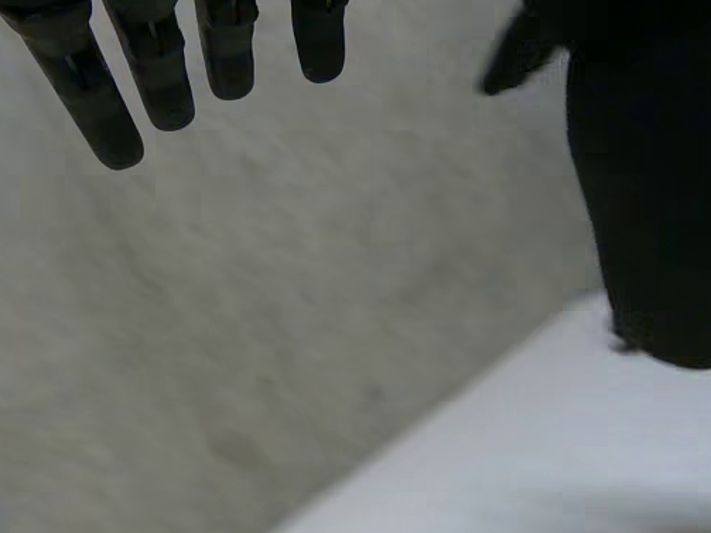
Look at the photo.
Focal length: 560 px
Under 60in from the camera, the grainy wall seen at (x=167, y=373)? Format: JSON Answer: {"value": true}
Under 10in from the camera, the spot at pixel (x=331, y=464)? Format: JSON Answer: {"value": false}
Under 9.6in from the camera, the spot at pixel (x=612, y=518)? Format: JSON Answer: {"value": false}
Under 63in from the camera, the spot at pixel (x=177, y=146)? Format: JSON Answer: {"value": true}
